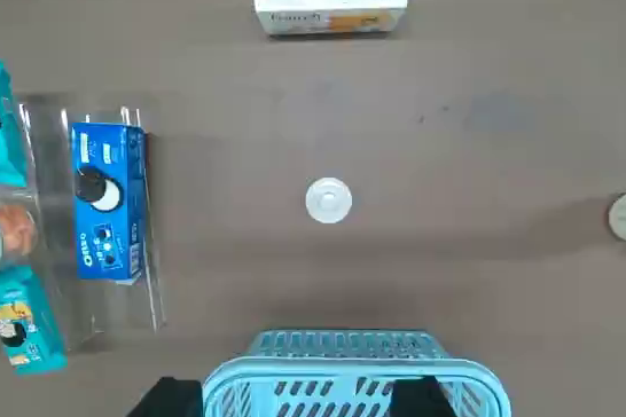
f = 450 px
(1) For the longest reach from an image edge to the blue Oreo box seen at (109, 150), should the arm enter from the right or left edge?
Solution: right
(2) Trimming one side off the image so that the blue Oreo box seen at (109, 150) stays in, which side goes, the right or left?
Solution: right
